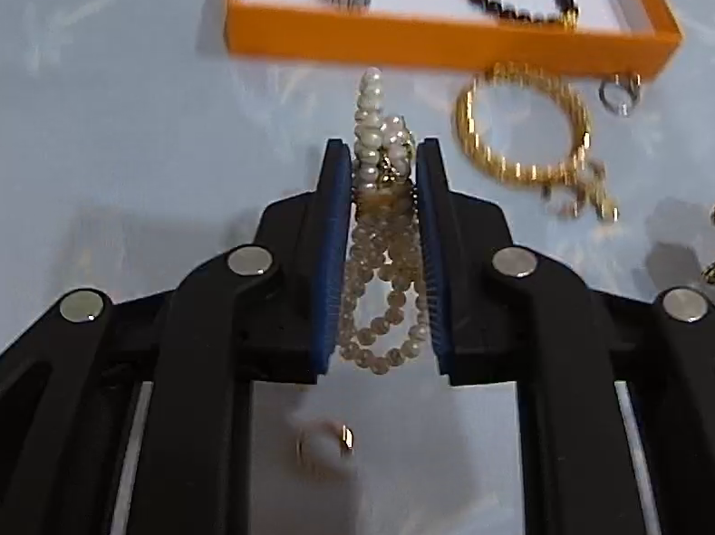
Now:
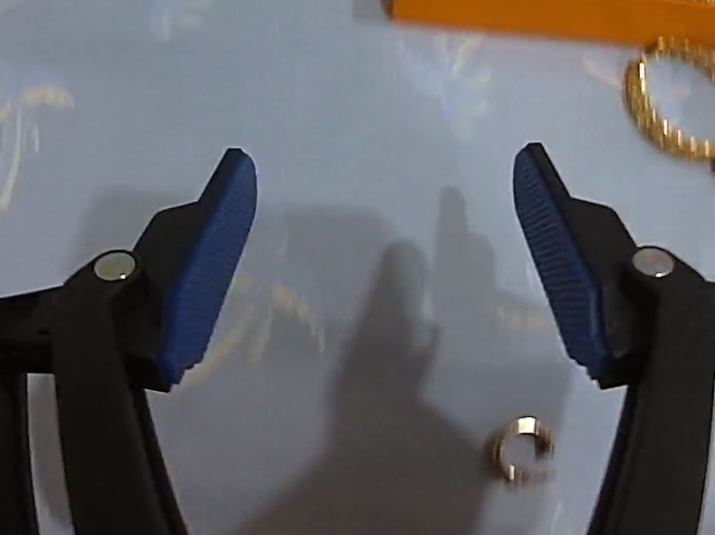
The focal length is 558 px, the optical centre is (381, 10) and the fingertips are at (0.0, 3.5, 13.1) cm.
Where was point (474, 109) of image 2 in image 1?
[298, 135]
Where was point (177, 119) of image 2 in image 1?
[41, 146]
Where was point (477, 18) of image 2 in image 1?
[309, 51]
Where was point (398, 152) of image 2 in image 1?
[224, 175]
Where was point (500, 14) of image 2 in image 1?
[331, 46]
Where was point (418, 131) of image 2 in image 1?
[243, 156]
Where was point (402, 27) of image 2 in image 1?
[238, 60]
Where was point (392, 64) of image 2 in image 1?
[226, 94]
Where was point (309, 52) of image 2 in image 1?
[154, 85]
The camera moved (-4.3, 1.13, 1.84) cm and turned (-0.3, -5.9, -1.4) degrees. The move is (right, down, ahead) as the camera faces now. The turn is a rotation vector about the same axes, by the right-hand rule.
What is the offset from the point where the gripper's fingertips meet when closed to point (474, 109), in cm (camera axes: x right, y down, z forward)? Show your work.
Match in image 1: (298, 135)
Lens distortion: small
With the camera's turn undone = (298, 135) rotated by (0.3, 5.9, 1.4) degrees = (353, 129)
Parallax in x = 353 − 474 = -121 px
Pixels from centre = 353 − 381 = -28 px
Depth = (focal length × move right − pixels from centre × move ahead) ÷ parallax = (558 × (-4.3) − (-28) × 1.84) ÷ (-121) = (-2399.4 − (-51.52)) ÷ (-121) = -2347.88 ÷ (-121) = 19.4 cm
Right of the camera = (x − centre x) × depth ÷ focal length = (474 − 381) × 19.4 ÷ 558 = 3.2 cm
Down from the camera = (y − centre y) × depth ÷ focal length = (109 − 10) × 19.4 ÷ 558 = 3.4 cm
From the fingertips = (right, down, depth) − fingertips = (3.2, 3.4, 19.4) − (0.0, 3.5, 13.1) = (3.2, -0.1, 6.3) cm
Would closing now pinch that exact spot? no
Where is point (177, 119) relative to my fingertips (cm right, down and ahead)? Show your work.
Match in image 1: (41, 146)
Lens distortion: too large to triangulate
Depth by eye ≈ 17.0 cm
Right of the camera ≈ -6.6 cm
Down from the camera ≈ 3.5 cm
From the fingertips = (right, down, depth) − fingertips = (-6.6, 3.5, 17.0) − (0.0, 3.5, 13.1) = (-6.6, 0.0, 3.9) cm
Would closing now pinch that exact spot? no
